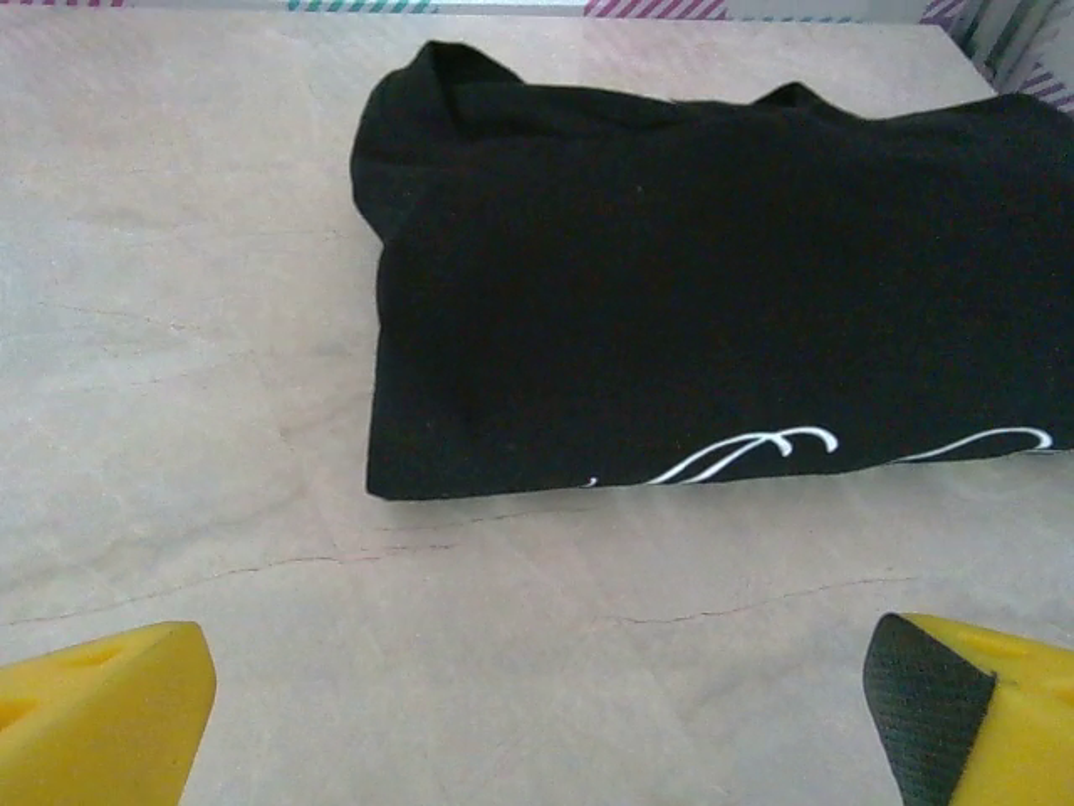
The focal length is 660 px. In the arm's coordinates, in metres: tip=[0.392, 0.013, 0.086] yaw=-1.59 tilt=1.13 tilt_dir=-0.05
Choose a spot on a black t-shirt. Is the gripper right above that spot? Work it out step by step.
Black t-shirt: at (705, 303)
Spot straight below the gripper: (524, 757)
Gap right in the picture: about 0.044 m
Gap up in the picture: about 0.094 m
Picture right, in the arm's axes = (cos(yaw), sin(yaw)) = (cos(-1.59), sin(-1.59)) = (-0.019, -1.000)
Picture up, in the arm's axes = (-sin(yaw), cos(yaw)) = (1.000, -0.019)
Move = gap right * picture right + gap up * picture up = 0.044 * (-0.019, -1.000) + 0.094 * (1.000, -0.019) = (0.093, -0.046) m
Goal = tip + move = (0.392, 0.013) + (0.093, -0.046) = (0.485, -0.033) m
Distance to move = sqrt(0.093^2 + (-0.046)^2) = 0.104 m
Lined up (within 0.02 m)? 0.104 >= 0.02, so no
